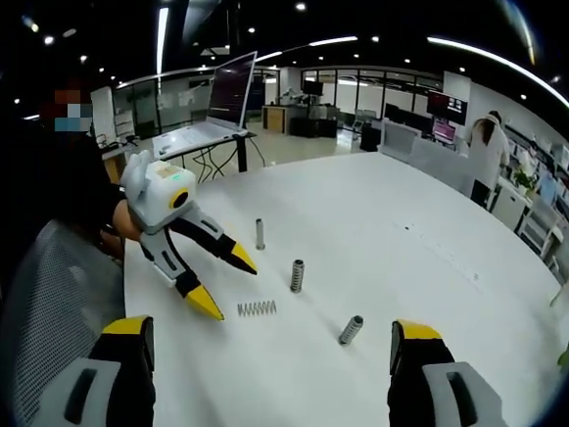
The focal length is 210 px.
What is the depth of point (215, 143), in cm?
50.6
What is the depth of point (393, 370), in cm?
6.8
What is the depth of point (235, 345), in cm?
22.7
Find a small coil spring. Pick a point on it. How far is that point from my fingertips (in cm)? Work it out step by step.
Where the fingertips would meet: pixel (275, 327), depth ≈ 12.5 cm
Small coil spring: pixel (251, 308), depth ≈ 27.1 cm
Ahead = object depth − fingertip depth = 27.1 − 12.5 = 14.6 cm
Right of the fingertips ≈ -2.9 cm
Down from the fingertips ≈ 4.3 cm
Straight-line distance = √(ahead² + right² + down²) = √(14.6² + (-2.9)² + 4.3²) = 15.5 cm
